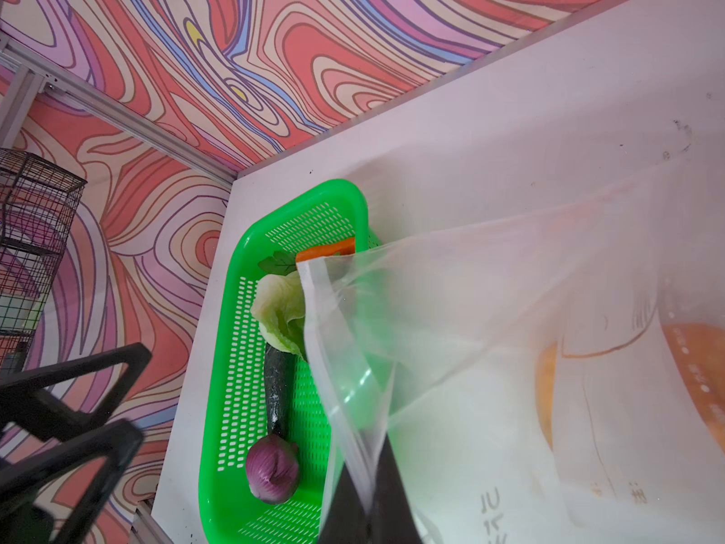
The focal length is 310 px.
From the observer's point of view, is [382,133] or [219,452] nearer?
[219,452]

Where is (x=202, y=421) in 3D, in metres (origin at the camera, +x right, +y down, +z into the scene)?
(-0.304, 0.268, 0.591)

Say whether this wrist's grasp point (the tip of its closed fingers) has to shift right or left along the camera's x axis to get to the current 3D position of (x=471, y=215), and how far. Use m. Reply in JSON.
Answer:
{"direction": "right", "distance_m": 0.127}

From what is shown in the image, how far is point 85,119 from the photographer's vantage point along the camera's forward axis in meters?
0.63

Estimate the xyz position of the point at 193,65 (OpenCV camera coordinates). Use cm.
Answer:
(-29.5, -33.9, 53.9)

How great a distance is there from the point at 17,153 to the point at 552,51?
2.462ft

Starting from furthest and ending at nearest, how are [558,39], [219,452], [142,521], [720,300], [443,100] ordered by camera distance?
[142,521] > [443,100] > [219,452] > [558,39] > [720,300]

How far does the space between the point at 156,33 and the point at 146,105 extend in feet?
0.66

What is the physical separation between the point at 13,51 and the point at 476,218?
822 mm

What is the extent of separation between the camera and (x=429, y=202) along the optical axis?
1.299 feet

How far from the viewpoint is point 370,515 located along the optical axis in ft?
0.20

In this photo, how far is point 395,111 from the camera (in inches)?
19.34

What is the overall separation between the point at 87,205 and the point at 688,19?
0.92 meters

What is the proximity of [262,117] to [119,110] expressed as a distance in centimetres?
31.5

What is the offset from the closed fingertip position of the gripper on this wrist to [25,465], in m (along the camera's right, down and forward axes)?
(-0.139, 0.024, 0.034)

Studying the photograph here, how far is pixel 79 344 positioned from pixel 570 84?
2.872 ft

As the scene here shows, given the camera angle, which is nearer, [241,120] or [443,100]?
[443,100]

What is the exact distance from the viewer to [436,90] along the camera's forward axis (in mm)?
446

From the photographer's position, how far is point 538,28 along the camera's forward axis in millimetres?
381

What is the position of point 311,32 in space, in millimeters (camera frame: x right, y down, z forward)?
(-74, -328, 446)

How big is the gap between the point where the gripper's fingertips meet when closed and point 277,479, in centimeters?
33.9

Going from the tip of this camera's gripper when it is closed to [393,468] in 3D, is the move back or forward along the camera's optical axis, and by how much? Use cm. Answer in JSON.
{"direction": "back", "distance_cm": 2.0}

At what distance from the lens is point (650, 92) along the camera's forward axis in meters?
0.28

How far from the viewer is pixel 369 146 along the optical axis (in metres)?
0.51

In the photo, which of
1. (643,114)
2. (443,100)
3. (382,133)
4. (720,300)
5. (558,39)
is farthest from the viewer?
(382,133)

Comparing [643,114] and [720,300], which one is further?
[643,114]

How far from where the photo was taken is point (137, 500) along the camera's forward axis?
649 mm
